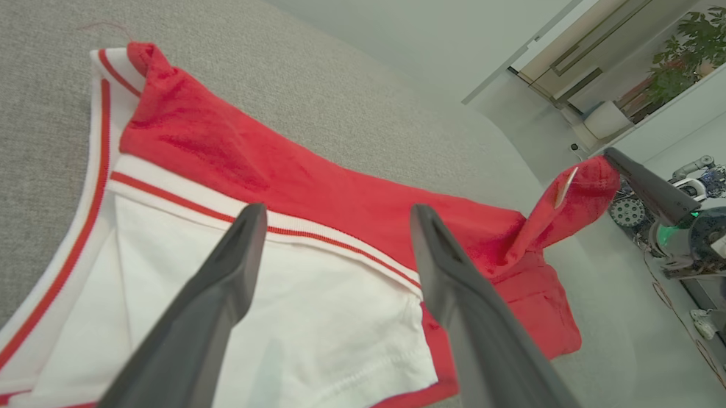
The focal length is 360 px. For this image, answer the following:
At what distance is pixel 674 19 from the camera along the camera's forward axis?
314.2 centimetres

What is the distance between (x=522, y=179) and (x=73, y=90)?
1.850 ft

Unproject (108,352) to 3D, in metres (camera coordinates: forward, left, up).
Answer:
(0.113, 0.087, -0.051)

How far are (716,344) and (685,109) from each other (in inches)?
63.38

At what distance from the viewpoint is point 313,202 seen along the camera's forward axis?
20.4 cm

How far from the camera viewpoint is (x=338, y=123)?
0.296m

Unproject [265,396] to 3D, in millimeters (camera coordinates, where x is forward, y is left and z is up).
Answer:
(142, 39, -78)

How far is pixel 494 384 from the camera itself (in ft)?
0.217

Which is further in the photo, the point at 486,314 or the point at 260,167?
the point at 260,167

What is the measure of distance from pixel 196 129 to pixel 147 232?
2.00 inches

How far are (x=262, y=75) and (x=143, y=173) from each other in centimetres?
14.5

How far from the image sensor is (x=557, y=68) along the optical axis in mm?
3428

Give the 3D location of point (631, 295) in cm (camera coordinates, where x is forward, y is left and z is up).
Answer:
(191.5, -135.1, -46.4)

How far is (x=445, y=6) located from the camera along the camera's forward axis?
2.392 ft

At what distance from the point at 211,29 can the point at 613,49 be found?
4.047 meters

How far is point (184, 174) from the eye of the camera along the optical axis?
15.2 centimetres

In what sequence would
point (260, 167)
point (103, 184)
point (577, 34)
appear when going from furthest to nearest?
point (577, 34) > point (260, 167) > point (103, 184)

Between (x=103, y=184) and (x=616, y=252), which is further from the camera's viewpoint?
(x=616, y=252)

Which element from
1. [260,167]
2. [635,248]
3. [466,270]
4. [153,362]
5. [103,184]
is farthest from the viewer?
[635,248]

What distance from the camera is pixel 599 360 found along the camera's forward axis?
1.398 ft

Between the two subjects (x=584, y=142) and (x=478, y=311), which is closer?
(x=478, y=311)

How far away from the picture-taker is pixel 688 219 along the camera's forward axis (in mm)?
295
